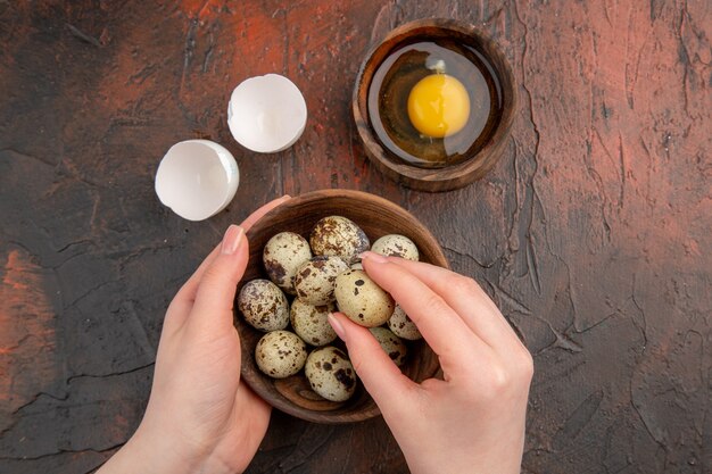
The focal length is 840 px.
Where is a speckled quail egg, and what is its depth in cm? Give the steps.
Location: (286, 258)
Endpoints: (279, 287), (291, 232)
Size in pixels = √((291 - 279)² + (287 - 232)²) = 56 px
True size ≈ 2.9 cm
Distance from the camera = focal length × true size / size in pixels = 840 × 2.9 / 56 = 43.5 cm
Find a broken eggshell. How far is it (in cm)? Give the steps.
Location: (197, 179)
Endpoints: (156, 193), (237, 164)
Size in pixels = √((237 - 156)² + (193 - 164)²) = 86 px
True size ≈ 5.1 cm
Distance from the camera = focal length × true size / size in pixels = 840 × 5.1 / 86 = 49.8 cm
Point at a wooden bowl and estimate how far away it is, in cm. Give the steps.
Location: (303, 224)
Endpoints: (307, 420), (353, 192)
Size in pixels = √((353 - 307)² + (420 - 192)²) = 233 px
True size ≈ 12.2 cm
Distance from the camera = focal length × true size / size in pixels = 840 × 12.2 / 233 = 44.0 cm
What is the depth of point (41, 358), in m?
0.50
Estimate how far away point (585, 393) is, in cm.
50.4
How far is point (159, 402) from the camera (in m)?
0.42
